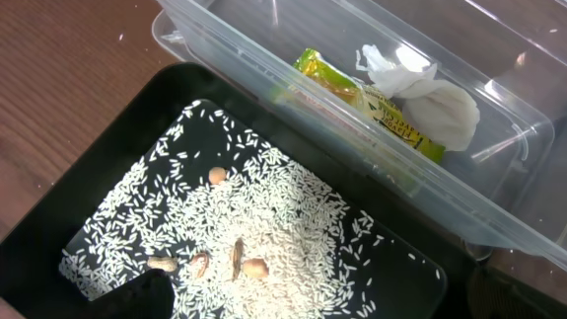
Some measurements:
lateral and vertical TCP move to the black tray at (37, 292):
Left by 183 mm, then down by 91 mm
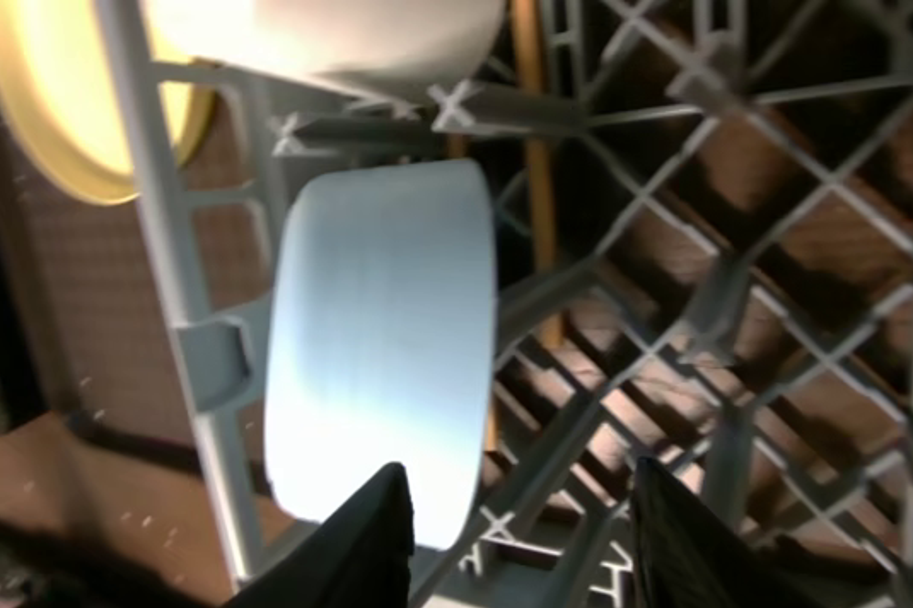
lateral and vertical TCP move to the yellow plate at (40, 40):
Left by 278 mm, then up by 79 mm
